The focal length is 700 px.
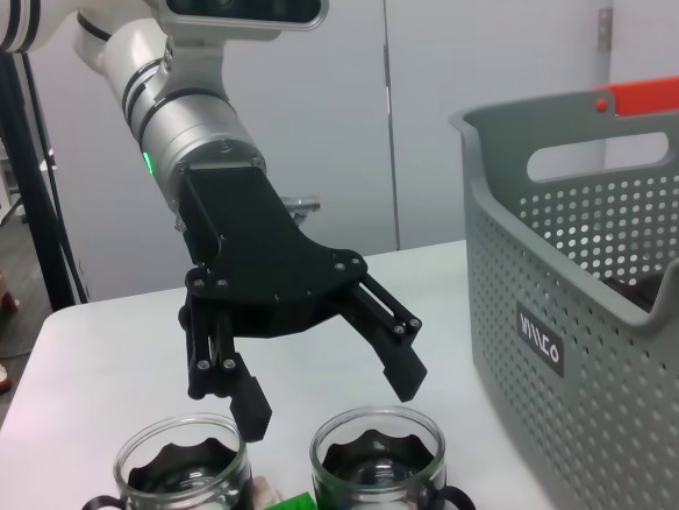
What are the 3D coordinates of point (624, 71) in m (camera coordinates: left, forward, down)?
(-0.300, 0.749, -0.193)

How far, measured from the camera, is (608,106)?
528mm

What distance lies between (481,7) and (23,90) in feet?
2.19

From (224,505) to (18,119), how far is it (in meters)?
0.84

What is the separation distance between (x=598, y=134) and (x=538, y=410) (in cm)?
23.9

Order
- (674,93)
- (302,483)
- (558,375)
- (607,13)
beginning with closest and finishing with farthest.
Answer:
(558,375)
(302,483)
(674,93)
(607,13)

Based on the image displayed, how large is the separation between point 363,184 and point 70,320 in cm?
36.0

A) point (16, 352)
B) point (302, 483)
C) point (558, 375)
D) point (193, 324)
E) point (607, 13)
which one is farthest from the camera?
point (16, 352)

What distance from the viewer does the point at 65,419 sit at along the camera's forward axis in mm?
535

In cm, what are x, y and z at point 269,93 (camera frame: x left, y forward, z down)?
(7.9, 79.4, -18.2)

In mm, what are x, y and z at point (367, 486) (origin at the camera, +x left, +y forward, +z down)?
(-15, 368, 120)

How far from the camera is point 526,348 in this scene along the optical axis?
1.318 feet

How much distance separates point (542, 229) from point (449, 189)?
0.999 feet

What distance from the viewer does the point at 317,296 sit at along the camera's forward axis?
12.64 inches

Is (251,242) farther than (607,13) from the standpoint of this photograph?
No

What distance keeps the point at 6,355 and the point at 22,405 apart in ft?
5.92

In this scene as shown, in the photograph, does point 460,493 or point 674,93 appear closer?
point 460,493

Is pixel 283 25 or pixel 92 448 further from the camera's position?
pixel 92 448

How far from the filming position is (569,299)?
333 mm

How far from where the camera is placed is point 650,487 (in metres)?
0.30

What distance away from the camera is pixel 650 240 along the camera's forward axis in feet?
1.88

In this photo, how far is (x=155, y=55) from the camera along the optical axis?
0.39 meters

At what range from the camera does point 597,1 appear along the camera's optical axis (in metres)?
0.77
